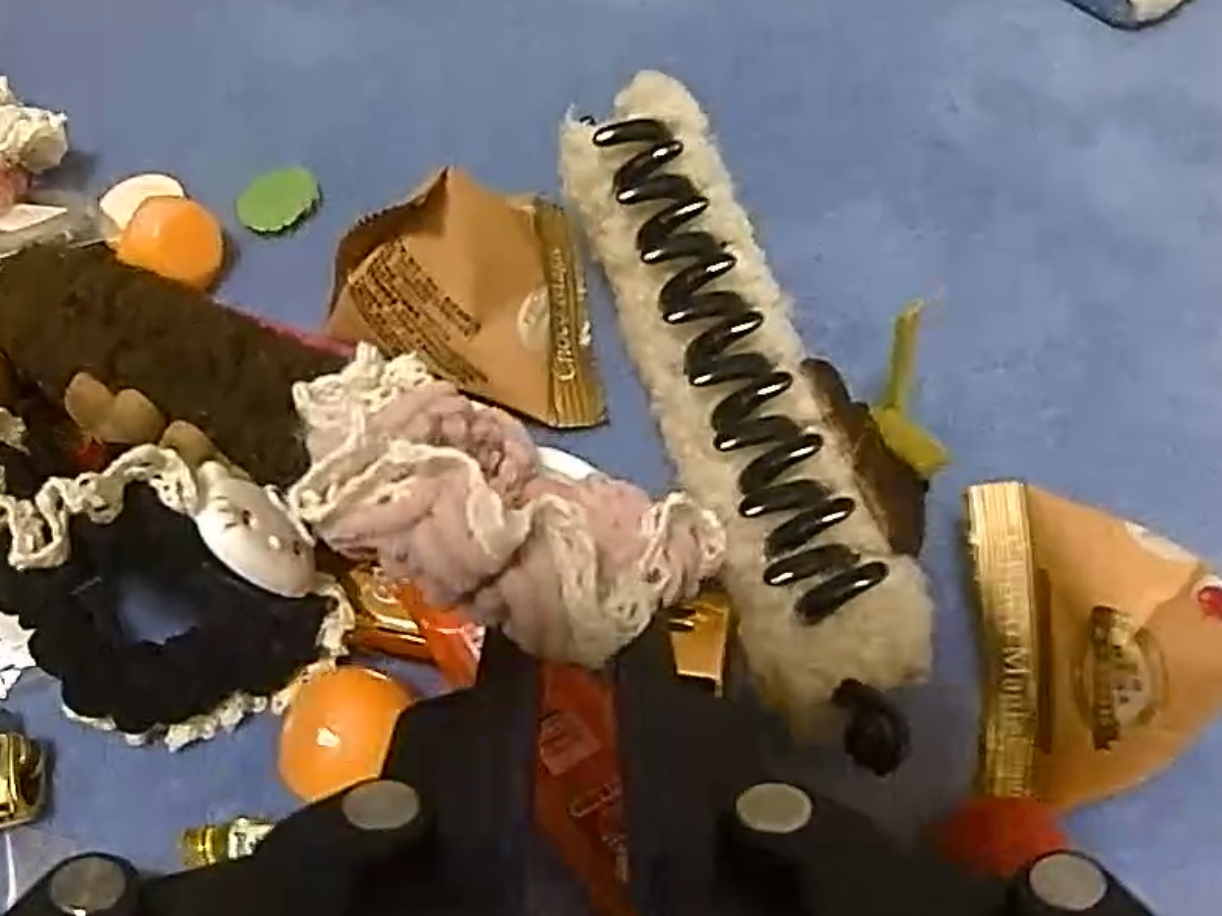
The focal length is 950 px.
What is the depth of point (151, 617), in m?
0.14
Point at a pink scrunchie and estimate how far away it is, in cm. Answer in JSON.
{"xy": [496, 522], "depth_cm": 12.3}
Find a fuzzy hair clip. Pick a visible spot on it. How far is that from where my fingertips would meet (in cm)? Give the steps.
Where the fingertips would meet: pixel (579, 625), depth: about 12.9 cm
Fuzzy hair clip: pixel (744, 413), depth: about 15.6 cm
Forward = object depth - fingertip depth = 15.6 - 12.9 = 2.7 cm
Right of the fingertips: about 2.8 cm
Down from the fingertips: about -2.8 cm
Total distance = sqrt(forward^2 + right^2 + down^2) = sqrt(2.7^2 + 2.8^2 + (-2.8)^2) = 4.8 cm
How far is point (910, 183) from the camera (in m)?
0.21
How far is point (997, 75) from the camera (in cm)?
24.0
